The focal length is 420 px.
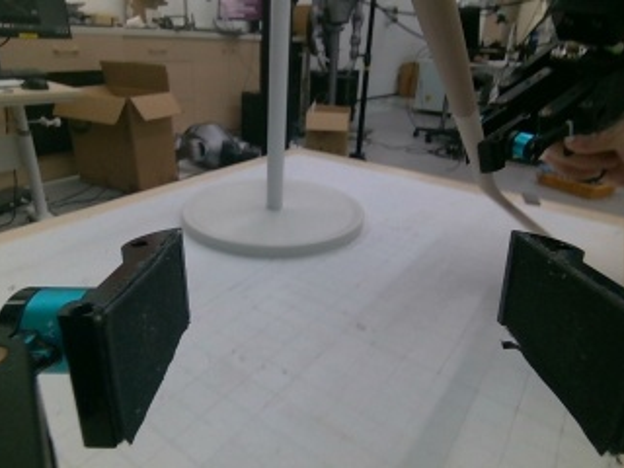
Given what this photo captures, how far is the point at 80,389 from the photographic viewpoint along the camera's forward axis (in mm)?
67

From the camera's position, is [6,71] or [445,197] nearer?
[445,197]

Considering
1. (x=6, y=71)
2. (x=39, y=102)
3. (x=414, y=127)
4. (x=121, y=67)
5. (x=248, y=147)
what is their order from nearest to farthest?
(x=39, y=102) < (x=6, y=71) < (x=121, y=67) < (x=248, y=147) < (x=414, y=127)

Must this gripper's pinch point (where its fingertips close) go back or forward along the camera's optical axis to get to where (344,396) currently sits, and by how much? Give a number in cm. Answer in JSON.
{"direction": "forward", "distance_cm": 14.0}

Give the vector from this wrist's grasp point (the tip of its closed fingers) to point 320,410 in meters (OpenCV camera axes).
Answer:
(-0.002, 0.094, 0.130)

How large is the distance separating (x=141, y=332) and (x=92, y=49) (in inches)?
112.98

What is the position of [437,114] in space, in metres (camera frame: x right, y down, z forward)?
(1.307, -1.248, 4.424)

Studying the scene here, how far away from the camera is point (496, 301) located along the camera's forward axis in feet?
1.170

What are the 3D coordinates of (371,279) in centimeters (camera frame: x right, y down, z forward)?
(5.3, 4.1, 38.0)

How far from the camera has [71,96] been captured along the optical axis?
1.422 metres

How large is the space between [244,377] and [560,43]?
1.005 ft

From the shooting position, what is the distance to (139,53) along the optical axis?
2656 millimetres

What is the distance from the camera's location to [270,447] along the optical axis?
22.0 centimetres

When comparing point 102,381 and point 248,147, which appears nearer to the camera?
point 102,381

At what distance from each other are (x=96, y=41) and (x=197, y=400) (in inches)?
109.25

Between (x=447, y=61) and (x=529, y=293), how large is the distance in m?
0.167

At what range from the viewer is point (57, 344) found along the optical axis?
0.076m

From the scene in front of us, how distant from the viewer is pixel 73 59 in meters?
2.349

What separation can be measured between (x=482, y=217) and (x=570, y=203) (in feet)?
7.676

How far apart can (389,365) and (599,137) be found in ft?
0.678

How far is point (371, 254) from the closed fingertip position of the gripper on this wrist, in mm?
315

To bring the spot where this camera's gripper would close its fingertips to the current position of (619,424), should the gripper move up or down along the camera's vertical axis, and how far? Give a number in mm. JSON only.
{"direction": "down", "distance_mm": 22}

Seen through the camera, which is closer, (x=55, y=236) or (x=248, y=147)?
(x=55, y=236)

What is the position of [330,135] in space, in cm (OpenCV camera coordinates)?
(11.9, -63.7, 274.4)

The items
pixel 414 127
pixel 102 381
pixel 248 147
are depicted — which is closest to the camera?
pixel 102 381

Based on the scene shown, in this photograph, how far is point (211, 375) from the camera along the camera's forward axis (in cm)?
26.4

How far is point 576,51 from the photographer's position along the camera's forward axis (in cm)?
28.1
